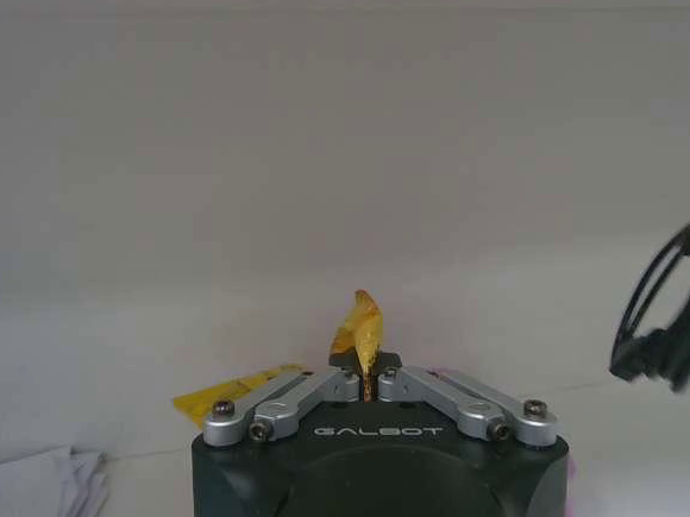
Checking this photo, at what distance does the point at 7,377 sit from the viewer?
1.280 ft

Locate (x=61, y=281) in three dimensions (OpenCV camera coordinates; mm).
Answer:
(-236, 19, 382)

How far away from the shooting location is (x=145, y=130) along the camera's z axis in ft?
1.210

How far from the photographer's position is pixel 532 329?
46.7 centimetres

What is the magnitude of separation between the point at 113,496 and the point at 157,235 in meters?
0.220

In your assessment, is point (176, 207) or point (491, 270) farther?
point (491, 270)

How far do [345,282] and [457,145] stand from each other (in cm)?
16.0

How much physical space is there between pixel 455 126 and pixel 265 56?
0.175 meters

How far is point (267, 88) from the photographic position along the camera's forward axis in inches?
14.97

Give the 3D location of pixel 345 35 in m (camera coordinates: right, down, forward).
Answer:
(0.000, -0.187, 0.385)

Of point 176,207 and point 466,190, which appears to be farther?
point 466,190

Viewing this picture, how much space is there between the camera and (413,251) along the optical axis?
0.436 m

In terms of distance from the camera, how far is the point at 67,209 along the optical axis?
1.215 feet

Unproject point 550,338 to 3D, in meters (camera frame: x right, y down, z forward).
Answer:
(0.206, 0.080, 0.469)

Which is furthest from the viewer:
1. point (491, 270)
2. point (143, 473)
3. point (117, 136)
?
point (491, 270)

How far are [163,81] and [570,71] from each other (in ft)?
1.186

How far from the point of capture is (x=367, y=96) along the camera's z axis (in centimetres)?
39.7

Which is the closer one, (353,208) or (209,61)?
(209,61)

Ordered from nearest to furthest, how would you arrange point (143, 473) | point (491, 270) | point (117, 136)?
point (117, 136) → point (143, 473) → point (491, 270)

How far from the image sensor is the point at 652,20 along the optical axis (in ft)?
1.446

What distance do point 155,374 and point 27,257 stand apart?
0.470 feet

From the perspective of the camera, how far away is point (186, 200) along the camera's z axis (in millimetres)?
387

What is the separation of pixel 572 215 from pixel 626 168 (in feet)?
0.238
